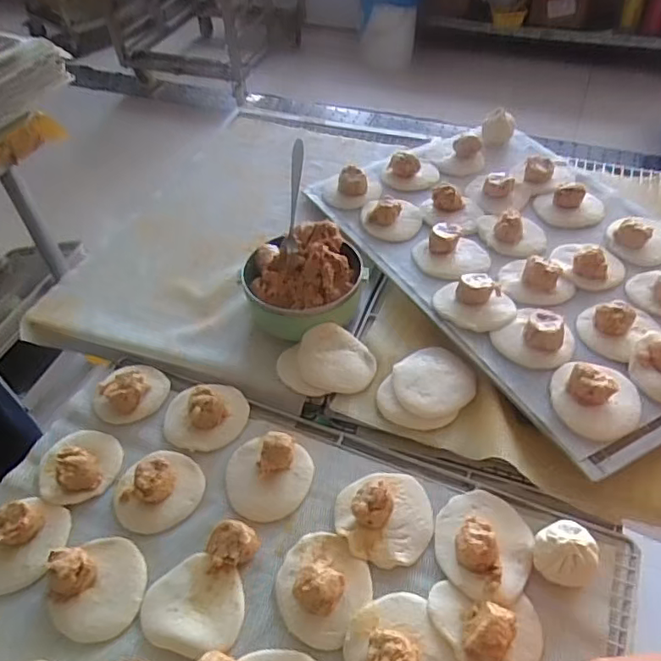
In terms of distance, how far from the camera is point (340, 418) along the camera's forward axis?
63.1 centimetres

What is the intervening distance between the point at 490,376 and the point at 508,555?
194 mm

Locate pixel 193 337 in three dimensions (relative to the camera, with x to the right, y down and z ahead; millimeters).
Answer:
(-169, 9, 708)

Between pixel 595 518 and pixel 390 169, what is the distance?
1.978ft

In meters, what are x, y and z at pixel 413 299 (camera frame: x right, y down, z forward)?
(0.104, -0.038, 0.713)

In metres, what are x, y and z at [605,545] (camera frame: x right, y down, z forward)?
(0.256, 0.200, 0.521)

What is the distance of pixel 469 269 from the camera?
745 millimetres

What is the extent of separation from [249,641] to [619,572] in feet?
1.10

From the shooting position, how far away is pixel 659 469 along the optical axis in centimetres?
55.5

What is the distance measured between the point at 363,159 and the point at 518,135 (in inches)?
10.46

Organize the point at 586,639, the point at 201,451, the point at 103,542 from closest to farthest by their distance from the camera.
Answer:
the point at 586,639, the point at 103,542, the point at 201,451

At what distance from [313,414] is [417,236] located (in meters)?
0.31

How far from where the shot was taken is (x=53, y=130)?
1.30 meters

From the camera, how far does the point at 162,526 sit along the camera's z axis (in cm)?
55.1

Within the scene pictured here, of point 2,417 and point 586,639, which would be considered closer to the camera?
point 586,639

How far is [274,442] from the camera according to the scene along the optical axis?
1.837 ft

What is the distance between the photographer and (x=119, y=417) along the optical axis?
0.64 meters

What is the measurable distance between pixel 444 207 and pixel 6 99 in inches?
38.81

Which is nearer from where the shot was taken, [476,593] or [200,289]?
[476,593]

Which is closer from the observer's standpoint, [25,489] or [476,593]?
[476,593]

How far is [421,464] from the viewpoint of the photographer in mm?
593

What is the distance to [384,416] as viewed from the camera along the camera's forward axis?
2.018ft

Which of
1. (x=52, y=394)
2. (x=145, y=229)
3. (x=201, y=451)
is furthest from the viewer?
(x=52, y=394)
